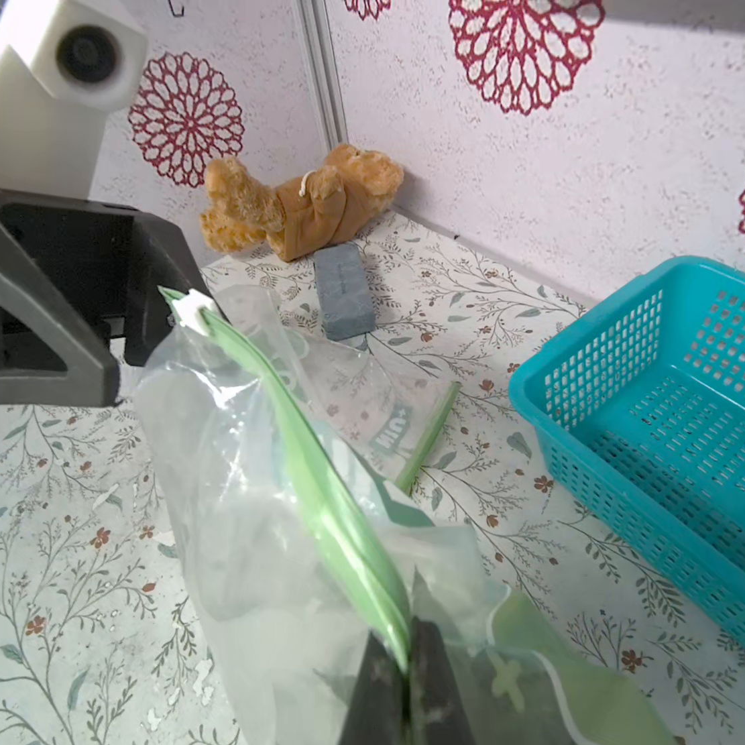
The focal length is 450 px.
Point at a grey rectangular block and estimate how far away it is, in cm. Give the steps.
Pixel: (345, 300)
Edge pixels: (318, 297), (367, 285)
Apparent size = √((367 − 318)² + (297 − 285)²) = 50 px
Actual size ≈ 6.6 cm
Distance = focal length × actual size ÷ apparent size = 450 × 6.6 ÷ 50 = 59.4 cm
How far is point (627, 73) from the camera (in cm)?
44.9
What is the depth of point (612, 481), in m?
0.304
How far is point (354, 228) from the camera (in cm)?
71.6
